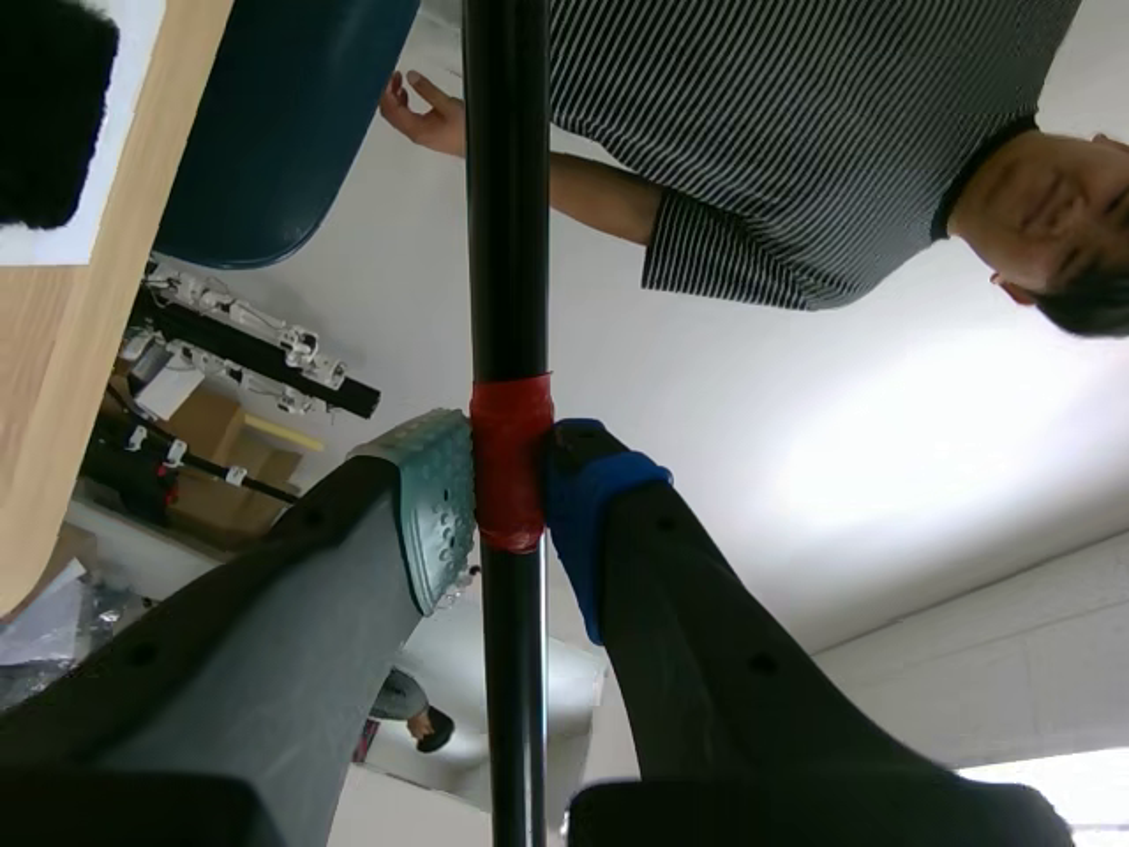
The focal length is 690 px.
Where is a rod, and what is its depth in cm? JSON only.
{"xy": [505, 265], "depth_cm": 11.0}
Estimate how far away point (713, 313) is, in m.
1.625
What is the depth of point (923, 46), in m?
0.648
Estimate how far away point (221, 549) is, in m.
2.308
